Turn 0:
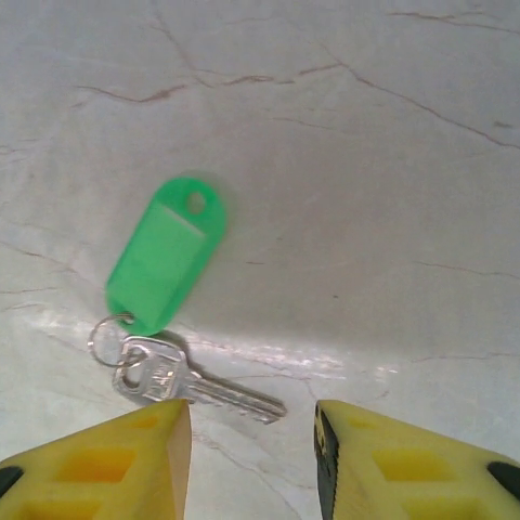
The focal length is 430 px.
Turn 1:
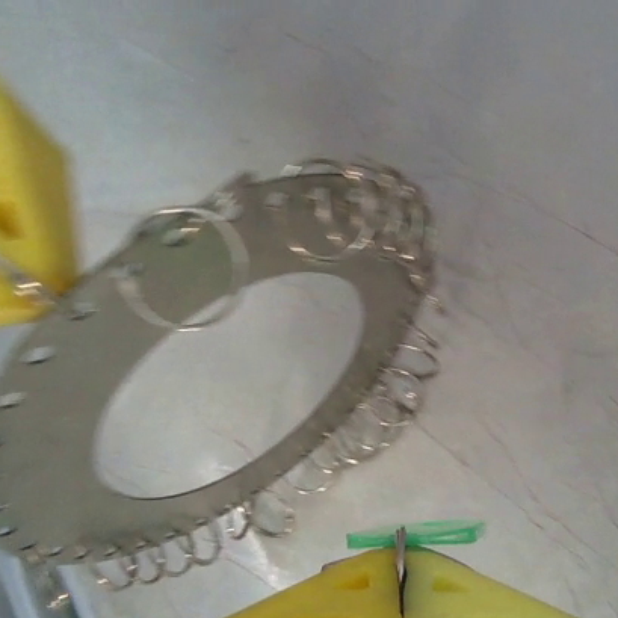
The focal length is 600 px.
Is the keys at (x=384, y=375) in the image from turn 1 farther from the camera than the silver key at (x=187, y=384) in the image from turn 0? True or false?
true
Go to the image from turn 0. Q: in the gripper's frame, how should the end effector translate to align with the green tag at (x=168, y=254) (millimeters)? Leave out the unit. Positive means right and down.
[-23, -22]
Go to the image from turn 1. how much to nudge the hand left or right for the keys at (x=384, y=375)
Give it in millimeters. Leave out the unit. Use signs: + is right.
-5
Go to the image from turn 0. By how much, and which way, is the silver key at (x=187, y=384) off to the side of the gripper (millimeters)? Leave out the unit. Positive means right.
-19
